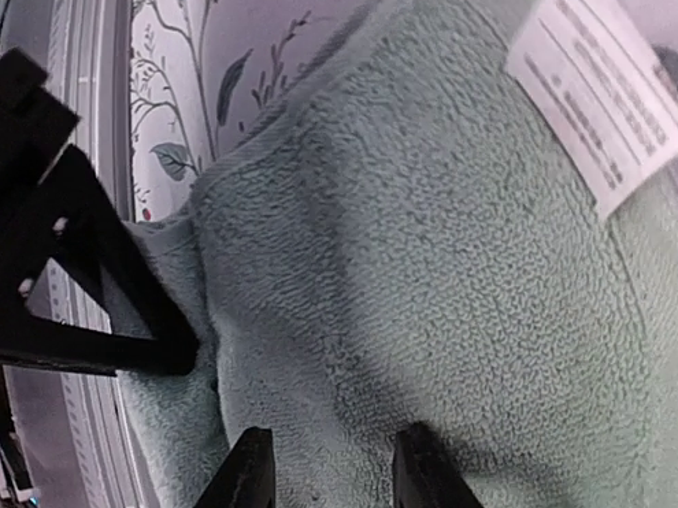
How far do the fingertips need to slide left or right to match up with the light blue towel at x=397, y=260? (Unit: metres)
0.014 metres right.
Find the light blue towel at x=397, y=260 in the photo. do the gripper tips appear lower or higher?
Lower.
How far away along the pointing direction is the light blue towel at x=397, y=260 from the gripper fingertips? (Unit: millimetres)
26 millimetres.
